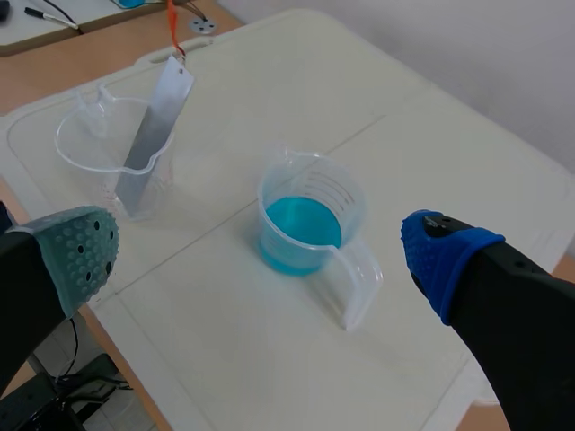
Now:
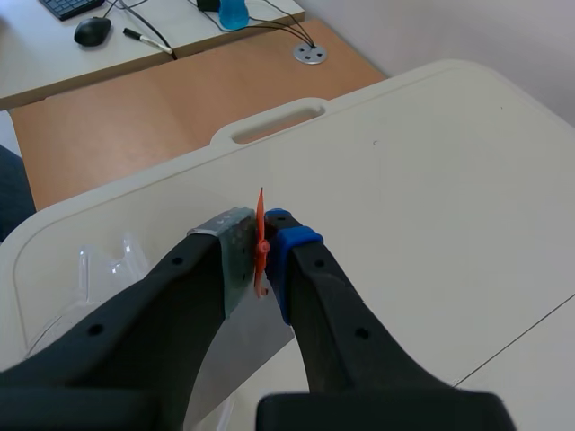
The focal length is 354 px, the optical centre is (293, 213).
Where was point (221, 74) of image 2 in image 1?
[127, 45]
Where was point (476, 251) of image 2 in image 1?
[315, 110]
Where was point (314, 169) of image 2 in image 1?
[210, 75]
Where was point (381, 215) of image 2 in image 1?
[256, 97]
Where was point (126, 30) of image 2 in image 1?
[27, 10]
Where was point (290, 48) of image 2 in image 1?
[185, 21]
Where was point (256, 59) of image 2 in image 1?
[157, 32]
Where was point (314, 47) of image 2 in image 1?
[206, 20]
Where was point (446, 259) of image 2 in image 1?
[297, 116]
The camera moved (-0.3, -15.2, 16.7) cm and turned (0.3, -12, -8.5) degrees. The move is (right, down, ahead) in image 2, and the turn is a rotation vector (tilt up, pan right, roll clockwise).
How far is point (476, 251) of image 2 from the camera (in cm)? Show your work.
Match in image 1: (315, 110)
Lens distortion: small
With the camera's turn undone = (315, 110) rotated by (-0.3, 12, 8.5) degrees = (407, 118)
Parallax in y = 118 - 251 = -133 px
Pixels from centre = 118 - 213 = -95 px
Depth = (focal length × move down - pixels from centre × move ahead) / parallax = (354 × (-15.2) - (-95) × 16.7) / (-133) = (-5380.8 - (-1586.5)) / (-133) = -3794.3 / (-133) = 28.5 cm
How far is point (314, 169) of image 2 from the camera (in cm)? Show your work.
Match in image 1: (210, 75)
Lens distortion: small
With the camera's turn undone = (210, 75) rotated by (-0.3, 12, 8.5) degrees = (306, 75)
Parallax in y = 75 - 169 = -94 px
Pixels from centre = 75 - 213 = -138 px
Depth = (focal length × move down - pixels from centre × move ahead) / parallax = (354 × (-15.2) - (-138) × 16.7) / (-94) = (-5380.8 - (-2304.6)) / (-94) = -3076.2 / (-94) = 32.7 cm
